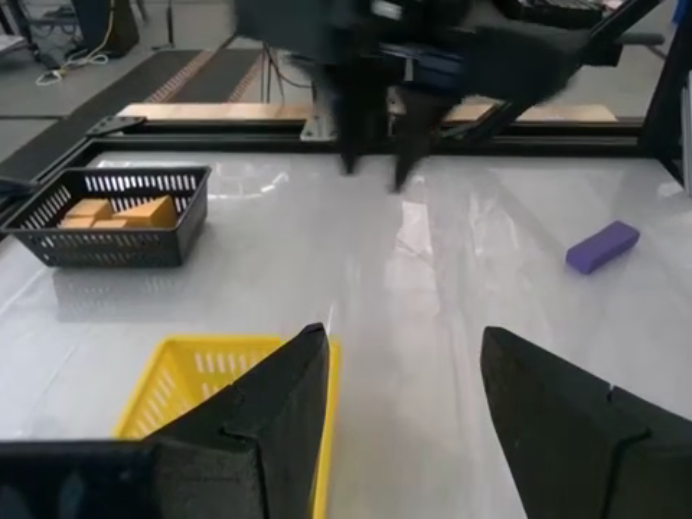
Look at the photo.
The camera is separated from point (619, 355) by 359 mm.
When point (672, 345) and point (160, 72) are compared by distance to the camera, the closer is point (672, 345).
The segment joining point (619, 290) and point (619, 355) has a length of 82 mm.
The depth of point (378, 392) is 344 mm.
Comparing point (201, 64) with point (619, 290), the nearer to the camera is point (619, 290).
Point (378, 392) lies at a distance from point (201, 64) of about 4340 mm.
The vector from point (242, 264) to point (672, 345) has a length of 388 mm.
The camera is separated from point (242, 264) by 471 mm.
